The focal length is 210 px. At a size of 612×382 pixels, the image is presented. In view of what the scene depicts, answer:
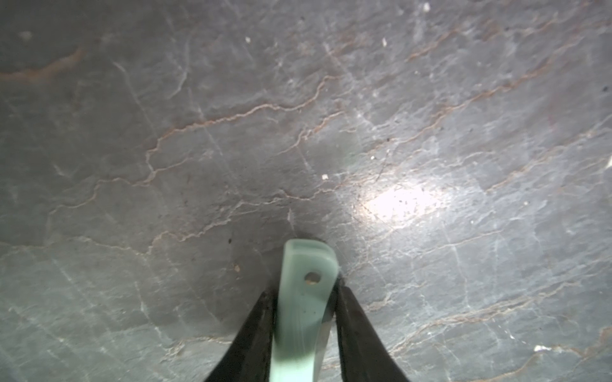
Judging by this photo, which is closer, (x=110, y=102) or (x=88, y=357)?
(x=110, y=102)

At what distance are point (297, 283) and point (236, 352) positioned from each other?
1.25 inches

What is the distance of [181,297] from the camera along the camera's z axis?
9.4cm

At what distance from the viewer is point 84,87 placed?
7.1cm

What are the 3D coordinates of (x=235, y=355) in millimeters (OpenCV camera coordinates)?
(-21, 47, 63)

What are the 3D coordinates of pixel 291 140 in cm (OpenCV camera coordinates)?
(-0.5, -1.4, 7.8)

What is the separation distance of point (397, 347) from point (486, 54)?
12.3 centimetres

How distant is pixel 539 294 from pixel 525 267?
0.059ft

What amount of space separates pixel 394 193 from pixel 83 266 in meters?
0.13

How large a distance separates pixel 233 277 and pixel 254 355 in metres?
0.03

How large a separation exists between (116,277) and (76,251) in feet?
0.06

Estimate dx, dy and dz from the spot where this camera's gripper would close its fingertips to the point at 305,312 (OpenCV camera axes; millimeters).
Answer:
(0, 1, -5)

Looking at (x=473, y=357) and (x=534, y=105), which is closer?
(x=534, y=105)

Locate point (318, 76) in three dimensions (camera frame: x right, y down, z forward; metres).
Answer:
(0.005, -0.034, 0.072)

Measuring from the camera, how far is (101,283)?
0.09 metres

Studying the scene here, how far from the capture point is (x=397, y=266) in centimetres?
9.3

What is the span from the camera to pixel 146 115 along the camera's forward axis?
74mm

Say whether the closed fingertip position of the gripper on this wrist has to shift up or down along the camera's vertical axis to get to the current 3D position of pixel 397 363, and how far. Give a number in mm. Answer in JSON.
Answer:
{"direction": "down", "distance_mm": 36}

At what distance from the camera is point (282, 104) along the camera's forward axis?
2.93 inches

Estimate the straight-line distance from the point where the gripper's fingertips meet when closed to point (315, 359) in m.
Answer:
0.03

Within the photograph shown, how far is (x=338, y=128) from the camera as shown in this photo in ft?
0.25

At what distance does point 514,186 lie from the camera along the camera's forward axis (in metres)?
0.09

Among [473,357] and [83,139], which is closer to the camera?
[83,139]

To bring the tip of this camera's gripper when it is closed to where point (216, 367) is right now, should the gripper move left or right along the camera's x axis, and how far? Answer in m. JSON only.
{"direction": "left", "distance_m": 0.025}

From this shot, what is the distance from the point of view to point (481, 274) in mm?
96
